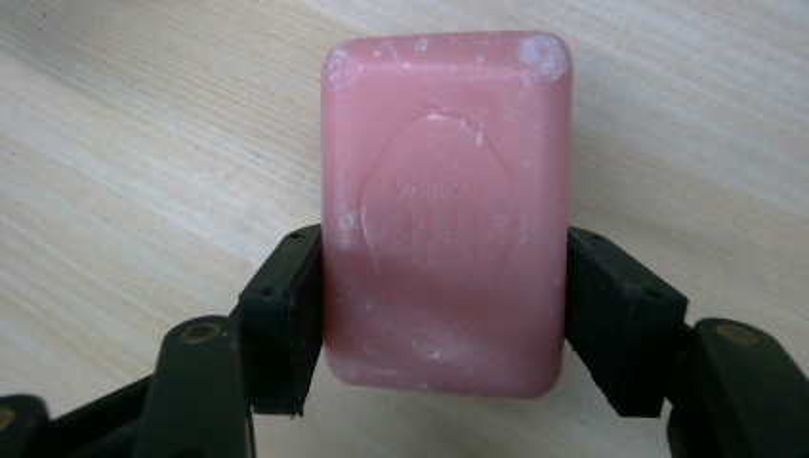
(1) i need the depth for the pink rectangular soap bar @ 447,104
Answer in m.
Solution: Approximately 0.073 metres.
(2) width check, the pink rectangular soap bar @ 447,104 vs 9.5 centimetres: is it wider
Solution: no
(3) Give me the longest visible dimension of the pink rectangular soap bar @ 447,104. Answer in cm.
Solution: Around 6.7 centimetres long.
